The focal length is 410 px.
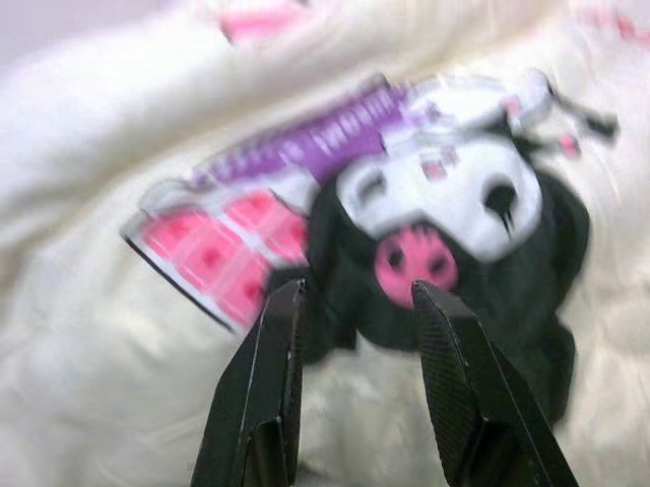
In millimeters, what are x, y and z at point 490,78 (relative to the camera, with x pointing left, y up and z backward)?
(-108, 105, -270)

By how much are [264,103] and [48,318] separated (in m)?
0.172

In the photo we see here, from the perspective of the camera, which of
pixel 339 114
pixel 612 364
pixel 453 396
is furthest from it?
pixel 339 114

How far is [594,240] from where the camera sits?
0.693 ft

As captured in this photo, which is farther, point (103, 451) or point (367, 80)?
point (367, 80)

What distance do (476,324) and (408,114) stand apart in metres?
0.187

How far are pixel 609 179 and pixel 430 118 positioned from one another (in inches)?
3.91

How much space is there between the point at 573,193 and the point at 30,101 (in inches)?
12.04

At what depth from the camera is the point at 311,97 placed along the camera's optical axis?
10.68 inches

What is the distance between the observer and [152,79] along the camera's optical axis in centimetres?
26.3

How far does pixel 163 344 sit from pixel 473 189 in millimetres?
179

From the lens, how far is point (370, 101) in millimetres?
266

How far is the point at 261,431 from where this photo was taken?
0.222 feet

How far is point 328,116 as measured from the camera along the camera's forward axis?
26.1 centimetres

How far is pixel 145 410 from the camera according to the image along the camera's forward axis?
229 millimetres

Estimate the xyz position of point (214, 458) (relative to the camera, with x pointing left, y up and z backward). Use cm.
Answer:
(1.6, -3.2, -6.3)

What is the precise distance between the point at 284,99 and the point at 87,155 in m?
0.122

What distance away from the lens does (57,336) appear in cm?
22.3

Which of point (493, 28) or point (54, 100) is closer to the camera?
point (54, 100)

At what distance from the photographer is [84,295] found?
0.223 m

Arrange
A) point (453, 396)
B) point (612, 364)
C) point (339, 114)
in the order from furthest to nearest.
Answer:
point (339, 114)
point (612, 364)
point (453, 396)

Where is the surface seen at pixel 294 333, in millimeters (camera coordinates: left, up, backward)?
(6, -19, -86)

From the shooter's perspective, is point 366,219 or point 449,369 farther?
point 366,219
